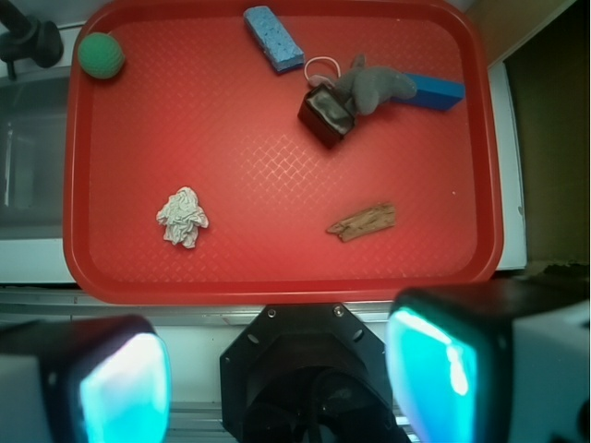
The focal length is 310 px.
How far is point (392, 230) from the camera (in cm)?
28.3
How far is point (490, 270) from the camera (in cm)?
27.1
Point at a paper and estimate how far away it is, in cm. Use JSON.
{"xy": [182, 217], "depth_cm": 25.5}
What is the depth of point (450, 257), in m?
0.283
